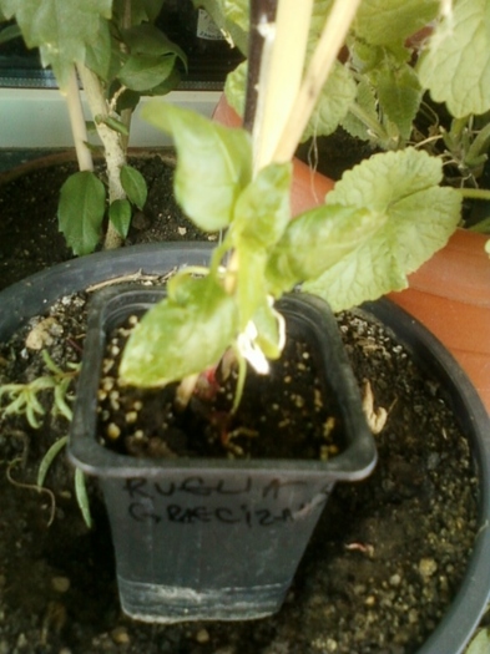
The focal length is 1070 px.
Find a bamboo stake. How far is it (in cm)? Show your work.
Position in the image: (77, 123)
Edge pixels: (72, 67), (85, 170)
Apparent span = sqrt((85 - 72)**2 + (170 - 67)**2) = 104 px
Physical span ~ 4.7 cm
Depth = focal length * physical span / apparent span = 1070 * 4.7 / 104 = 48.4 cm
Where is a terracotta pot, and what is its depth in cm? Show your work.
Position in the image: (456, 304)
Edge pixels: (449, 241), (489, 411)
Apparent span = sqrt((489 - 449)**2 + (411 - 241)**2) = 175 px
Physical span ~ 6.7 cm
Depth = focal length * physical span / apparent span = 1070 * 6.7 / 175 = 41.0 cm
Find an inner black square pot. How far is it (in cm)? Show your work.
Position in the image: (213, 498)
Edge pixels: (166, 620), (291, 294)
Apparent span = sqrt((291 - 166)**2 + (620 - 294)**2) = 349 px
Physical span ~ 10.5 cm
Depth = focal length * physical span / apparent span = 1070 * 10.5 / 349 = 32.2 cm
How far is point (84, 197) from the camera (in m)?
0.49
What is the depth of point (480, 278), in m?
0.40
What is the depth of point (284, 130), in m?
0.29
